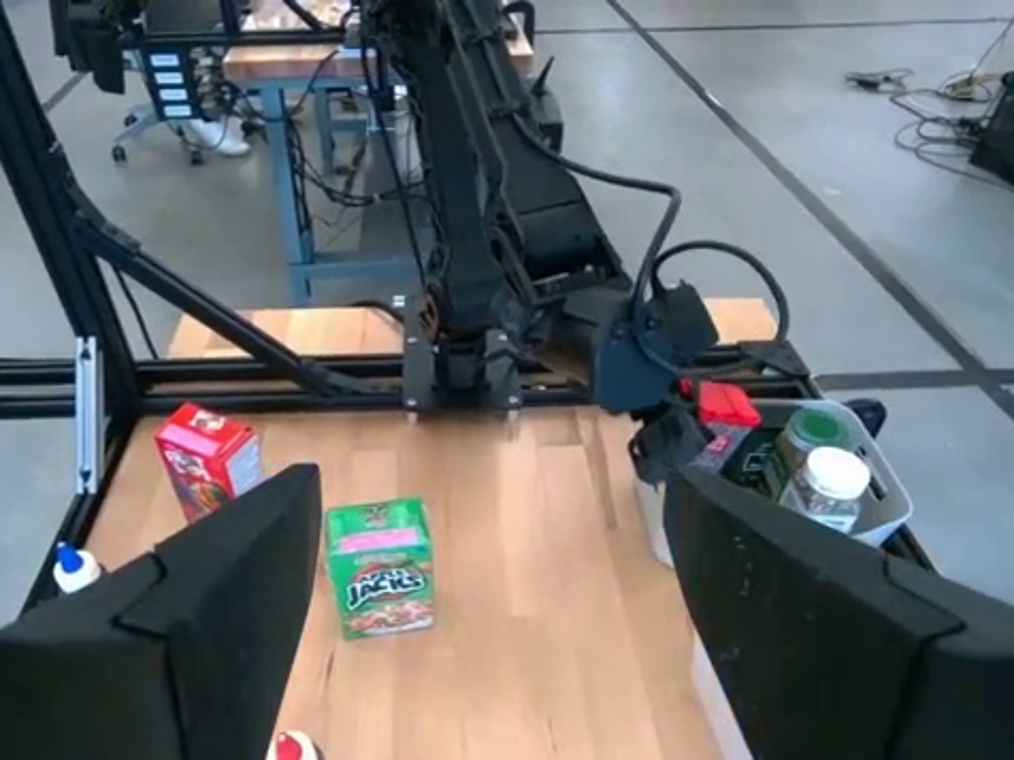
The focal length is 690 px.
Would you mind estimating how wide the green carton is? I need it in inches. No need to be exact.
Approximately 3 inches.
